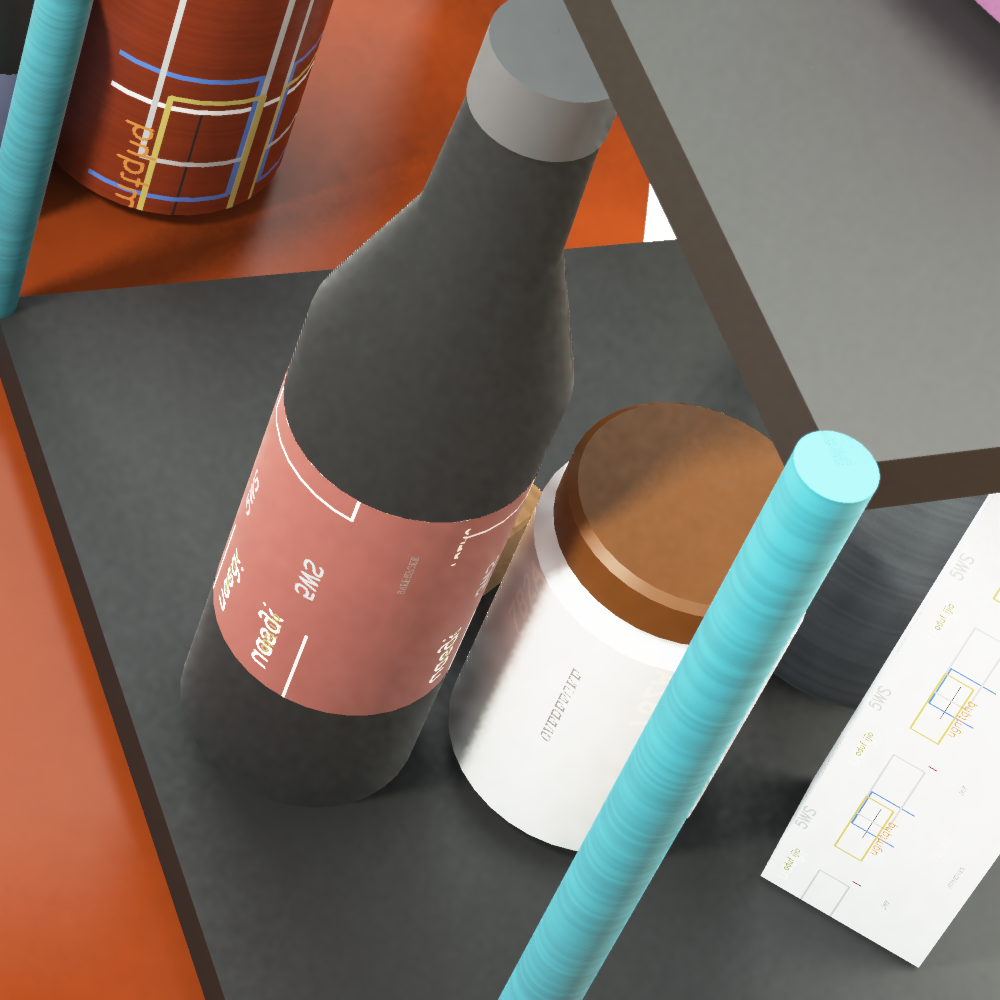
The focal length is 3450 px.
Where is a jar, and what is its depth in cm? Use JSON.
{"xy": [604, 609], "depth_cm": 78.1}
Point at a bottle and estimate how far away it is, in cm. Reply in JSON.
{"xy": [404, 440], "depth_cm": 72.7}
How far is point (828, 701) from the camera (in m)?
0.897
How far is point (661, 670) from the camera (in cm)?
78.2
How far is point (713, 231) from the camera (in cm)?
53.9
